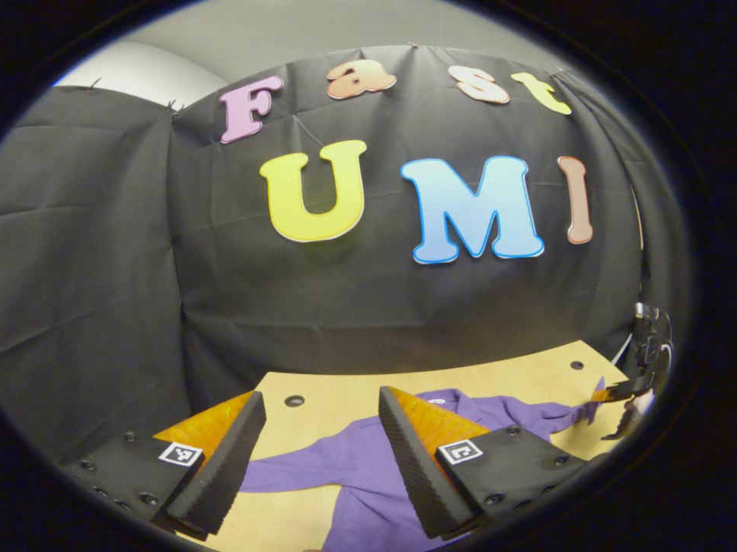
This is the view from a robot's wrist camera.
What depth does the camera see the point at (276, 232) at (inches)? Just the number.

29.9

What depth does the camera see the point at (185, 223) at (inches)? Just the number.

32.5

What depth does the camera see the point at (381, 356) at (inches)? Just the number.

29.6

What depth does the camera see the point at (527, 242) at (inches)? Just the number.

25.9

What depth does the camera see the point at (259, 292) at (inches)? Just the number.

30.7

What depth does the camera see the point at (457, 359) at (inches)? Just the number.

29.0

